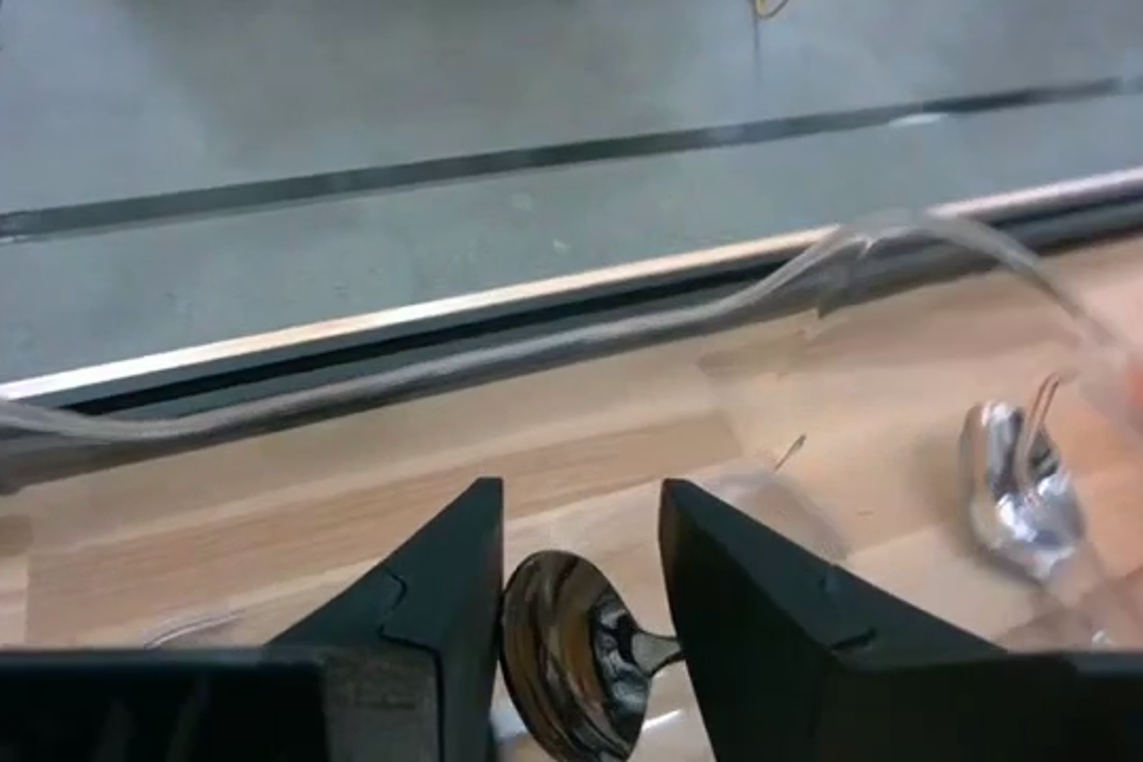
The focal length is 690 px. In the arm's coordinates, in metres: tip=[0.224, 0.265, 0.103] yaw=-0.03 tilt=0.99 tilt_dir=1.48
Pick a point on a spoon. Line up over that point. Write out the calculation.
Spoon: at (568, 661)
Where the gripper would land: (524, 678)
Offset right in the picture ~ -0.003 m
Offset up in the picture ~ -0.022 m (measured in the arm's xy plane; from this camera angle, the point appears above the landing spot)
Picture right, in the arm's axes = (cos(yaw), sin(yaw)) = (cos(-0.03), sin(-0.03)) = (1.000, -0.030)
Picture up, in the arm's axes = (-sin(yaw), cos(yaw)) = (0.030, 1.000)
Move = offset right * picture right + offset up * picture up = -0.003 * (1.000, -0.030) + (-0.022) * (0.030, 1.000) = (-0.004, -0.022) m
Target = tip + move = (0.224, 0.265) + (-0.004, -0.022) = (0.220, 0.243) m
Distance to move = sqrt((-0.004)**2 + (-0.022)**2) = 0.022 m
Lined up already (within 0.02 m)? 0.022 >= 0.02, so no
